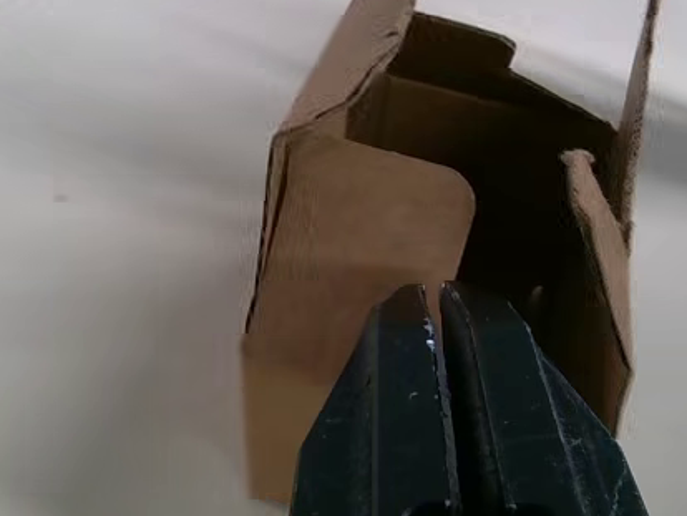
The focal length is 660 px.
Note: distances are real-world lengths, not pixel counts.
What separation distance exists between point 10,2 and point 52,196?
0.357ft

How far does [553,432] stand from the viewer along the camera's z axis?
0.200ft

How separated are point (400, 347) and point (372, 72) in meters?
0.06

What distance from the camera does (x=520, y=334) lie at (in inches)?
2.86

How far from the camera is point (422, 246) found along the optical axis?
10.8cm

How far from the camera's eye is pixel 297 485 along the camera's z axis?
2.41 inches

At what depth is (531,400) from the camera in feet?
0.21

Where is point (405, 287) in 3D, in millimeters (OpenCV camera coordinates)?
(9, 4, 94)

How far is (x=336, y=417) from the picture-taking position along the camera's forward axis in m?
0.07

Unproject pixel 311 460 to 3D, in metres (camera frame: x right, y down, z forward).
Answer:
(-0.003, 0.019, 0.063)

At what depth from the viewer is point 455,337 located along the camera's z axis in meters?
0.08

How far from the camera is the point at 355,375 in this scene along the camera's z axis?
0.07 meters

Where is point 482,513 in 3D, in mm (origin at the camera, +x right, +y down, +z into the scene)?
(13, 23, 59)

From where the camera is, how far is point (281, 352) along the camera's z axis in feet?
0.34

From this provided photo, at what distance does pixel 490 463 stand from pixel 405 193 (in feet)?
0.20

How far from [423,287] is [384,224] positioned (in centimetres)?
1.6

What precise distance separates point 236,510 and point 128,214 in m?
0.10
